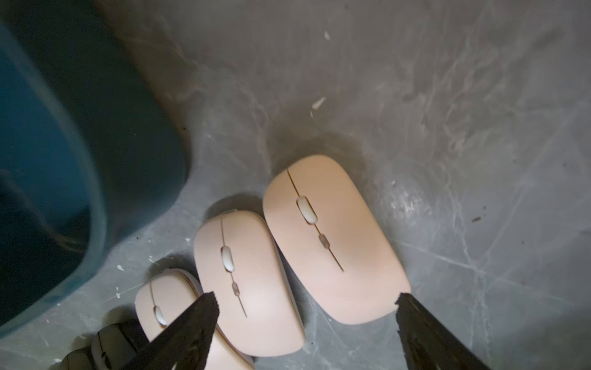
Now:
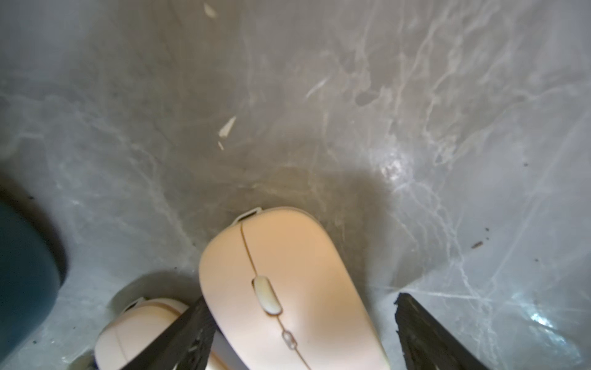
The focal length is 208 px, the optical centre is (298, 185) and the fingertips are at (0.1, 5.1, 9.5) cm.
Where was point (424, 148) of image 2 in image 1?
[443, 137]
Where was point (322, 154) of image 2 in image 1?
[374, 130]
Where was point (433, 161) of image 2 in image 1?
[448, 147]
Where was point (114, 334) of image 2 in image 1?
[220, 222]
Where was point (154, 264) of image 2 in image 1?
[242, 189]
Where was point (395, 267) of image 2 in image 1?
[412, 227]
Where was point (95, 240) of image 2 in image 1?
[210, 165]
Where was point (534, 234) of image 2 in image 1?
[520, 219]
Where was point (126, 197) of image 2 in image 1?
[242, 138]
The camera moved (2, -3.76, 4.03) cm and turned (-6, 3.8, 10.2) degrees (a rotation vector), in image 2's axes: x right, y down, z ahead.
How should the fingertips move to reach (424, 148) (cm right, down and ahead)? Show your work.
Same point in image 1: (443, 137)
Lens distortion: small
Corrected for the turn = (443, 137) rotated by (6, -3.8, -10.2) degrees = (416, 92)
Shift in y = 92 − 148 = -56 px
Pixels from centre = 92 − 185 = -93 px
Depth = (focal length × move down − pixels from centre × move ahead) / shift = (208 × (-3.76) − (-93) × 4.03) / (-56) = (-782.08 − (-374.79)) / (-56) = -407.29 / (-56) = 7.3 cm
Right of the camera = (x − centre x) × depth / focal length = (424 − 298) × 7.3 / 208 = 4.4 cm
Down from the camera = (y − centre y) × depth / focal length = (148 − 185) × 7.3 / 208 = -1.3 cm
Offset = (right, down, depth) − fingertips = (4.4, -1.3, 7.3) − (0.1, 5.1, 9.5) = (4.3, -6.4, -2.2) cm
If I closed now, would that point be between the fingertips? no
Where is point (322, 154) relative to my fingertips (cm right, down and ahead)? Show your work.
Same point in image 1: (374, 130)
Lens distortion: small
Corrected for the turn = (374, 130) rotated by (6, -3.8, -10.2) degrees = (348, 96)
Shift in y = 96 − 154 = -58 px
Pixels from centre = 96 − 185 = -89 px
Depth = (focal length × move down − pixels from centre × move ahead) / shift = (208 × (-3.76) − (-89) × 4.03) / (-58) = (-782.08 − (-358.67)) / (-58) = -423.41 / (-58) = 7.3 cm
Right of the camera = (x − centre x) × depth / focal length = (322 − 298) × 7.3 / 208 = 0.8 cm
Down from the camera = (y − centre y) × depth / focal length = (154 − 185) × 7.3 / 208 = -1.1 cm
Offset = (right, down, depth) − fingertips = (0.8, -1.1, 7.3) − (0.1, 5.1, 9.5) = (0.7, -6.2, -2.2) cm
If I closed now, would that point be between the fingertips? no
